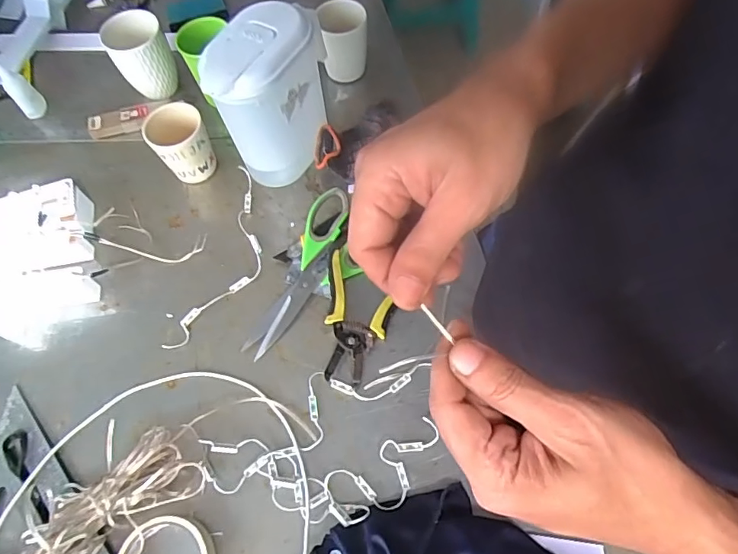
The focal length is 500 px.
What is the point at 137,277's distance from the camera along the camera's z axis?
0.639 metres

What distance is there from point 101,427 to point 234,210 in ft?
1.005

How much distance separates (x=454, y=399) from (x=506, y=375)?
2.6 cm

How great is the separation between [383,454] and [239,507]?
6.16 inches

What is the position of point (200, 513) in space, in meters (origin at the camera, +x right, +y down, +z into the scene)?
(-0.172, 0.241, 0.512)

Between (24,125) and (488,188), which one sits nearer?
(488,188)

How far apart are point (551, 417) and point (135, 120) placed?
2.458 feet

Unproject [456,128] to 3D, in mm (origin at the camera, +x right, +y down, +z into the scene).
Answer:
(39, -66, 225)

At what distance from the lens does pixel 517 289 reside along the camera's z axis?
0.377 m

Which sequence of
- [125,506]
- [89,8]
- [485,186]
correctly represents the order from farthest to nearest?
[89,8]
[125,506]
[485,186]

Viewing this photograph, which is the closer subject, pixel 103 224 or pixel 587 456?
pixel 587 456

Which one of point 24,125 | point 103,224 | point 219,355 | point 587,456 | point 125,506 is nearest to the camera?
point 587,456

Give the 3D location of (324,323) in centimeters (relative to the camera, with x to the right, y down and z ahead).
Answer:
(-5.2, 5.3, 58.2)

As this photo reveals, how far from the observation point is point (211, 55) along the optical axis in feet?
1.764

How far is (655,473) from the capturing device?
0.667 ft

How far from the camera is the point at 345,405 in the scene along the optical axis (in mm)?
546

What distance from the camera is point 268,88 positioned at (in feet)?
1.743

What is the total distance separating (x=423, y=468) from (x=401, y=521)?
2.44 inches

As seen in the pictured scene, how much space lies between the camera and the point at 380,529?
0.457 meters

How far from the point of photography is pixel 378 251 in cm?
24.3

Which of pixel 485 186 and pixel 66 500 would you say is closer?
pixel 485 186

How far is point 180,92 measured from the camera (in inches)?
31.15

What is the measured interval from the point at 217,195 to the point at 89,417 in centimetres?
31.5
